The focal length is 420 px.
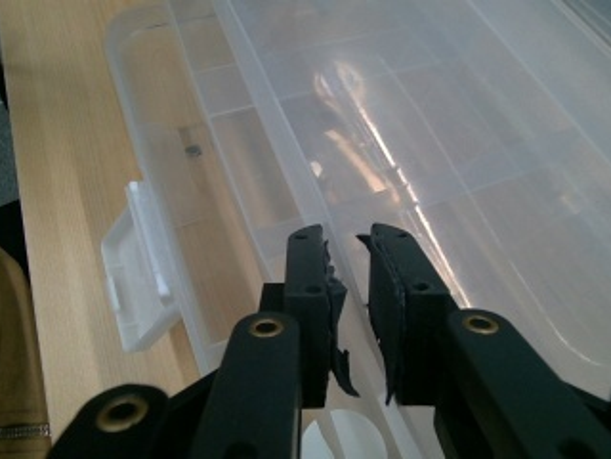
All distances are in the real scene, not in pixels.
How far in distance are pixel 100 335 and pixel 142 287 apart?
8.3cm

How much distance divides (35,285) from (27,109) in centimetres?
16.5

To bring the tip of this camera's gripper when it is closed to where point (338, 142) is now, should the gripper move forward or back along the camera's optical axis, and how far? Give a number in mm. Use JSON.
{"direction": "forward", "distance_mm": 121}

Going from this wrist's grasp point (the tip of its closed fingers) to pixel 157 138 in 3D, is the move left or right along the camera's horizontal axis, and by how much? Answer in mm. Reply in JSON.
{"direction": "left", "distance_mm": 88}

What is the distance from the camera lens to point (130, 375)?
24.8 centimetres

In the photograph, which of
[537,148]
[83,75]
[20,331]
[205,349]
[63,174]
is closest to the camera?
[205,349]

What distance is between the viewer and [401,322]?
77mm

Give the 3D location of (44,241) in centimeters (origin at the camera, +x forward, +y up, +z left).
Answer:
(28.8, -0.9, 18.0)

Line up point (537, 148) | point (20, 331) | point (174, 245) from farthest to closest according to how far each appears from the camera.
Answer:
point (20, 331) → point (537, 148) → point (174, 245)

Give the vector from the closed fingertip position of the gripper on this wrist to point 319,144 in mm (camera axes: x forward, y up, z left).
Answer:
(120, 54, 3)

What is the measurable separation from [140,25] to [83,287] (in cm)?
17.1

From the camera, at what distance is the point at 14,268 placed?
295 mm

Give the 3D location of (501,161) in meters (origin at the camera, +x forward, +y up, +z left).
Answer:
(0.231, 0.038, -0.110)

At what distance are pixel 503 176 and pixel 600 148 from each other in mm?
60

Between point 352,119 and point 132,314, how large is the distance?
0.157m

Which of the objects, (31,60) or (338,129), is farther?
(31,60)

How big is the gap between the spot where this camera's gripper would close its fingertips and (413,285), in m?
0.036

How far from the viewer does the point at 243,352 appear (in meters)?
0.064

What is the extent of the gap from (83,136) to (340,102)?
0.223 m

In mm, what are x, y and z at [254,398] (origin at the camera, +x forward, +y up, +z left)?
(54, -22, 7)

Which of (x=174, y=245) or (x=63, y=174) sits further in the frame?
(x=63, y=174)

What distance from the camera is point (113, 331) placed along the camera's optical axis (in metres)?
0.261

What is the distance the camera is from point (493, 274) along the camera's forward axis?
8.38 inches

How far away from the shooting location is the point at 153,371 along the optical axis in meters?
0.250

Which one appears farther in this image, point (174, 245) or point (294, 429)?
point (174, 245)

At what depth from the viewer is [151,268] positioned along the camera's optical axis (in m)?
0.177

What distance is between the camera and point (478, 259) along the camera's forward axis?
8.47 inches
